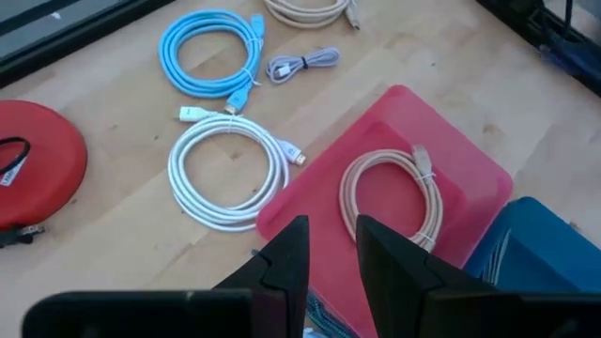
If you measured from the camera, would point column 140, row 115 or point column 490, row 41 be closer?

Point column 140, row 115.

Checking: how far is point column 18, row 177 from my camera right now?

Approximately 30.7 cm.

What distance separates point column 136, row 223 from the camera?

Approximately 33.5 cm.

